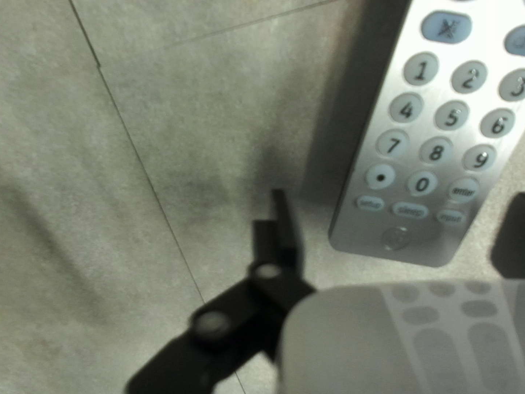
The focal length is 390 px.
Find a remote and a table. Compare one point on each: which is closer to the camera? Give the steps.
Remote: at (416, 164), depth ≈ 12.9 cm
Table: at (193, 131), depth ≈ 15.9 cm
Depths: 12.9 < 15.9
Closer: remote
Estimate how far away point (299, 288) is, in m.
0.10
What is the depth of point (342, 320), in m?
0.08
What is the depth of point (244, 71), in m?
0.14
